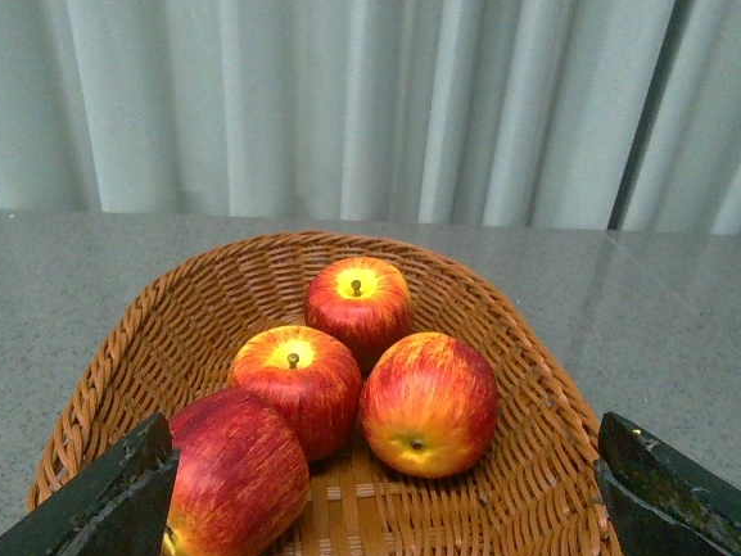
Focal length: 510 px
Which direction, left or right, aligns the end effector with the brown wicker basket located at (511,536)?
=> right
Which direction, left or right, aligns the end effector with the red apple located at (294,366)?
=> left
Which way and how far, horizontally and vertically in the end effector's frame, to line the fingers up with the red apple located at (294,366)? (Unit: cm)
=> 2.6 cm to the left; 8.0 cm down
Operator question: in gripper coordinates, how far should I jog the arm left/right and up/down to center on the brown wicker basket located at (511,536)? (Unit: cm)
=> 7.2 cm to the right; 12.9 cm down
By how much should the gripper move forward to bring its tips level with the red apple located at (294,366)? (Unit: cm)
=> about 12.8 cm
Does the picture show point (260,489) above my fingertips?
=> no
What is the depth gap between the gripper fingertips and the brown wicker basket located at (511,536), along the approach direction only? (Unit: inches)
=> about 2.7 in
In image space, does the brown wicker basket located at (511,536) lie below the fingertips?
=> yes
